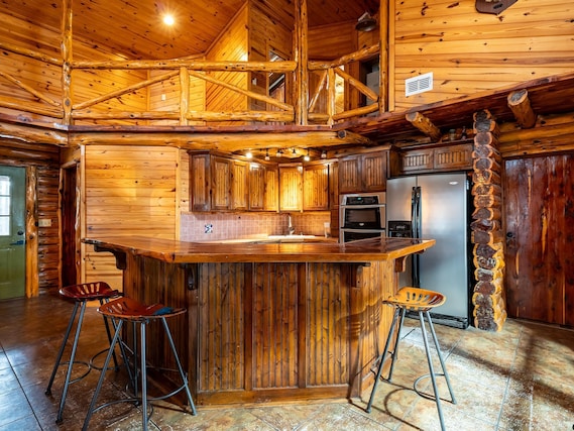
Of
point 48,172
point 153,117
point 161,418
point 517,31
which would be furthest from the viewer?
point 48,172

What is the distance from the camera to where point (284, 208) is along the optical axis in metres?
6.28

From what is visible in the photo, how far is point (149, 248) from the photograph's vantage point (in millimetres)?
2250

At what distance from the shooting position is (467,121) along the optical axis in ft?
12.8

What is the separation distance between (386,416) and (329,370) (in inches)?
18.5

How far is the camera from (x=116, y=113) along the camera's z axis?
4.56 meters

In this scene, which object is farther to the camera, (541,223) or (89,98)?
(89,98)

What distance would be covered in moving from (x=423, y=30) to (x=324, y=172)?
279 centimetres

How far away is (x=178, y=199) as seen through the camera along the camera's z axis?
16.9 feet

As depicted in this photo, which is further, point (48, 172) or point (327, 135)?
point (48, 172)

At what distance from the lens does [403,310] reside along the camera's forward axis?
2.42 metres

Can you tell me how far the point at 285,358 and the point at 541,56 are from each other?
11.7ft

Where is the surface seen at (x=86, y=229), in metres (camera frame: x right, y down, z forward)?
(-3.11, 0.22, 4.87)

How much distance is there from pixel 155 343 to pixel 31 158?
4.83 meters

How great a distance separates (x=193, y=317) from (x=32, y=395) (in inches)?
58.0

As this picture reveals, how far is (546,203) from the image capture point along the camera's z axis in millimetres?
3907

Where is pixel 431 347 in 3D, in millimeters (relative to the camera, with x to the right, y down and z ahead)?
(1516, 1387, 3256)

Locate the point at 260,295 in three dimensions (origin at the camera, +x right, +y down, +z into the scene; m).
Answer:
(-0.19, 0.58, 2.29)

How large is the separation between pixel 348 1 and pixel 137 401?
21.3 ft

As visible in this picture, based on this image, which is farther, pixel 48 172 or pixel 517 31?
pixel 48 172

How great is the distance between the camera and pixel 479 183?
3717 mm

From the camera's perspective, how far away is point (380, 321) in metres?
2.62

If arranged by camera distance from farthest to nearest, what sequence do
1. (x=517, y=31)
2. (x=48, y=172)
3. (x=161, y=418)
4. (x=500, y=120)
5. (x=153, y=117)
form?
(x=48, y=172), (x=153, y=117), (x=500, y=120), (x=517, y=31), (x=161, y=418)
